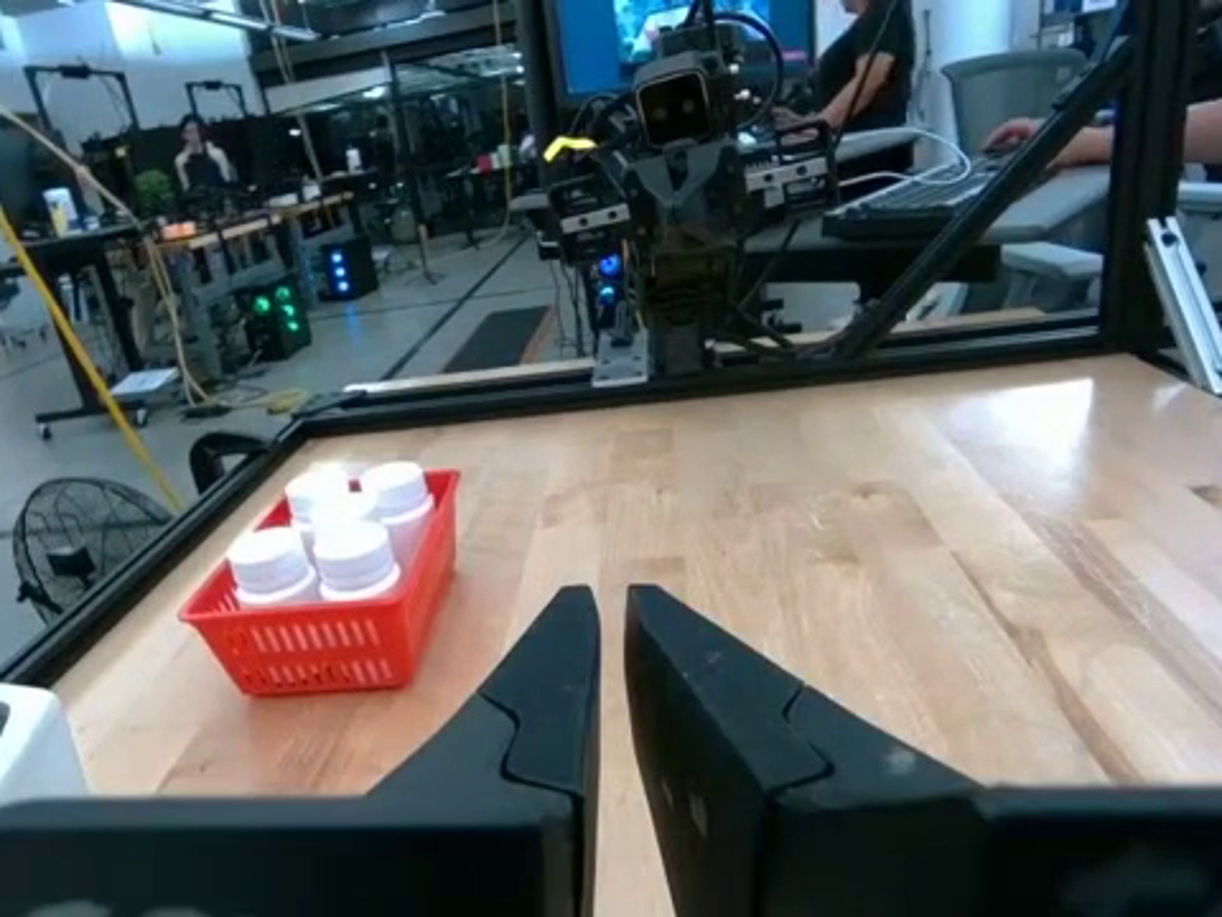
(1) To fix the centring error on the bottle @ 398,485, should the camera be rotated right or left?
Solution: left
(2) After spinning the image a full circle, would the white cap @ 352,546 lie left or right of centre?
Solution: left
